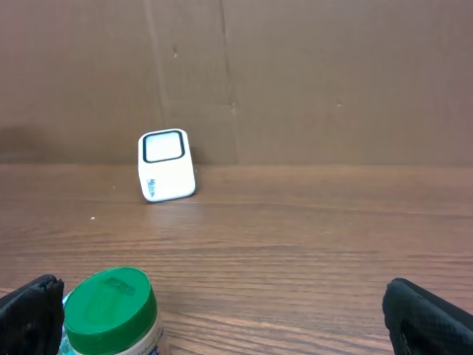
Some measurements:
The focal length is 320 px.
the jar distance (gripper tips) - 16.3 cm.
